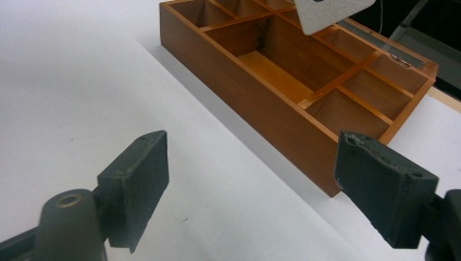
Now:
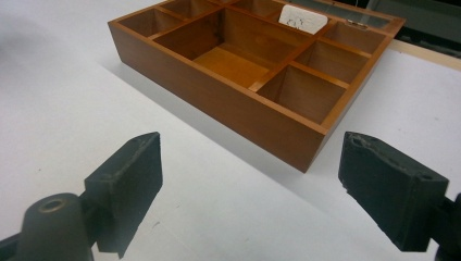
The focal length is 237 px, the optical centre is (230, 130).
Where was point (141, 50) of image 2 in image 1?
[189, 39]
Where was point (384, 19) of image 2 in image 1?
[418, 59]
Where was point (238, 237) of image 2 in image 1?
[264, 250]
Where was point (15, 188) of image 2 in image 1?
[46, 153]
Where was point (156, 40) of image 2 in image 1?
[207, 33]
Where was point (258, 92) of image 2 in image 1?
[306, 110]
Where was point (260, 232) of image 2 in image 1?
[285, 248]
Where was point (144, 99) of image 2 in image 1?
[180, 88]
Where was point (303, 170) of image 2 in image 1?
[331, 194]
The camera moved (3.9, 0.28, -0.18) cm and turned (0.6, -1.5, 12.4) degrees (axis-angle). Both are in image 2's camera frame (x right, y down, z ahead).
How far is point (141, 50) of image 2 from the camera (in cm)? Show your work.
Same point in image 1: (189, 39)
Lens distortion: small
With the camera's turn undone = (189, 39) rotated by (-0.6, 1.5, -12.4) degrees = (177, 52)
Disparity in x = 177 - 141 = 36 px
Pixels from centre = 177 - 230 = -53 px
Depth = (focal length * move right - pixels from centre * move ahead) / disparity = (237 * 3.9 - (-53) * (-0.18)) / 36 = (924.3 - 9.54) / 36 = 914.76 / 36 = 25.4 cm
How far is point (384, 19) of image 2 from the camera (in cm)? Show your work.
Same point in image 1: (418, 59)
Lens distortion: small
With the camera's turn undone = (418, 59) rotated by (-0.6, 1.5, -12.4) degrees = (408, 20)
Disparity in x = 408 - 384 = 24 px
Pixels from centre = 408 - 230 = 178 px
Depth = (focal length * move right - pixels from centre * move ahead) / disparity = (237 * 3.9 - 178 * (-0.18)) / 24 = (924.3 - (-32.04)) / 24 = 956.34 / 24 = 39.8 cm
